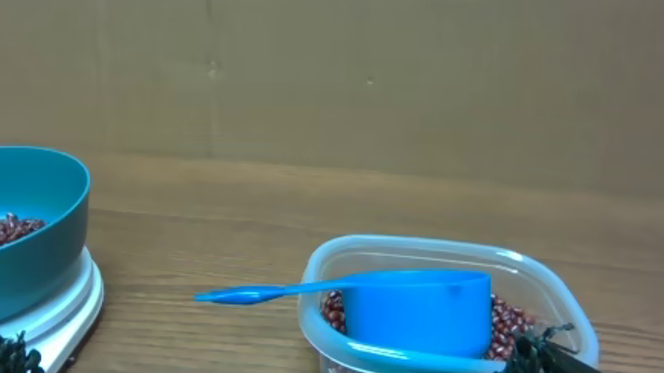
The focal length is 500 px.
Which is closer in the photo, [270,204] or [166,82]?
[270,204]

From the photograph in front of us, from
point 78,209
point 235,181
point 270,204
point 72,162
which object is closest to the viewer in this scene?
point 78,209

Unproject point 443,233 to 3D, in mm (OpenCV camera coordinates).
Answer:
(109, 47, 511)

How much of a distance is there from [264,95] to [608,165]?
40.4 cm

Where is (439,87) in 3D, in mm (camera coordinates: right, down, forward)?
(119, -112, 579)

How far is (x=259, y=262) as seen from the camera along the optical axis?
0.436m

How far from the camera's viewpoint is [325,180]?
601mm

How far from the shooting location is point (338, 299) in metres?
0.321

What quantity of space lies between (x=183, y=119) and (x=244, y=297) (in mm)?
407

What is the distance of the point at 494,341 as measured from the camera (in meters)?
0.308

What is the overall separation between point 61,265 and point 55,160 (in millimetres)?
104

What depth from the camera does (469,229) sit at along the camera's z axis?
522 mm

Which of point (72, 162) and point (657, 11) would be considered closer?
point (72, 162)

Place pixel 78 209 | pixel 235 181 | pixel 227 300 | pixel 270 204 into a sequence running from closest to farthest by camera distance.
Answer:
pixel 227 300
pixel 78 209
pixel 270 204
pixel 235 181

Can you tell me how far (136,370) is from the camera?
0.311 meters

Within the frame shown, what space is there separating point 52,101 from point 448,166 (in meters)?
0.512

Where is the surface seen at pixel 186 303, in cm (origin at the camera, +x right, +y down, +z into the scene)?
(-11.4, 9.2, 37.5)

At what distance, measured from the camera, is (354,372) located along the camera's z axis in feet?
0.873

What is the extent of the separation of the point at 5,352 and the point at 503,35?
564 mm

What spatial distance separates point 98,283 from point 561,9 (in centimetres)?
51.9

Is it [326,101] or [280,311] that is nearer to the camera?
[280,311]

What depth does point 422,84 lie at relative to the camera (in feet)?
1.900

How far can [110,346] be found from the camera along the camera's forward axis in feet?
1.073
